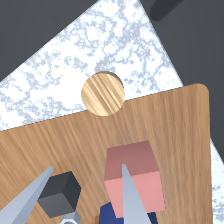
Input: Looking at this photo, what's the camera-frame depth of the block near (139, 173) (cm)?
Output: Looks like 13.6 centimeters.
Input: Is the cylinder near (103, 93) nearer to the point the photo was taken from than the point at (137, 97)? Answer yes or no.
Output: Yes
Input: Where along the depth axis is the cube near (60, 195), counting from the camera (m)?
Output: About 0.174 meters from the camera.
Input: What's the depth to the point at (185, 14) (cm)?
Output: It's roughly 77.3 centimeters from the lens.
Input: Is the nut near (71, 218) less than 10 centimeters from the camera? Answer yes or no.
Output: No
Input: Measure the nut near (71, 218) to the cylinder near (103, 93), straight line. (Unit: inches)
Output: Just about 8.0 inches.
